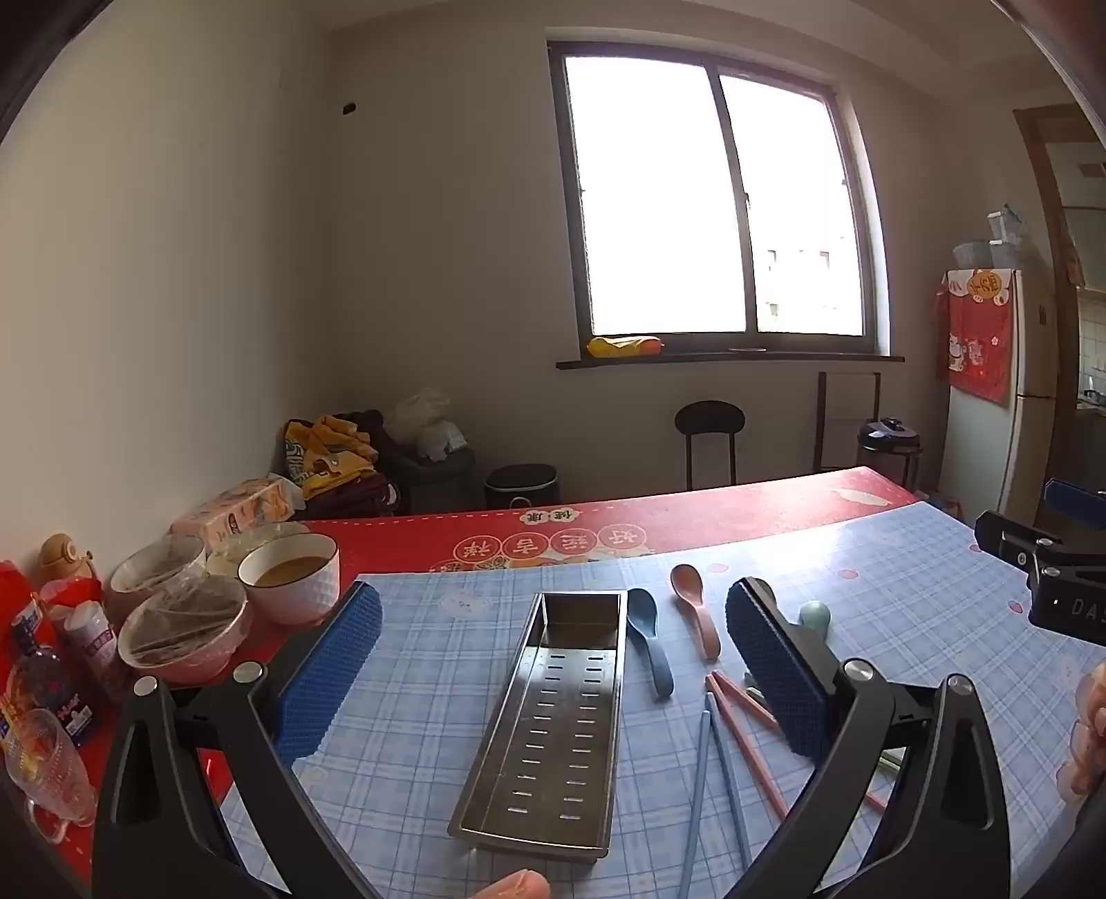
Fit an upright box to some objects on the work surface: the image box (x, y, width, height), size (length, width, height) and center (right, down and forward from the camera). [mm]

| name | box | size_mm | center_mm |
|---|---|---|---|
| metal cutlery tray | [448, 591, 179, 271] | [272, 100, 35] | [6, 210, 307] |

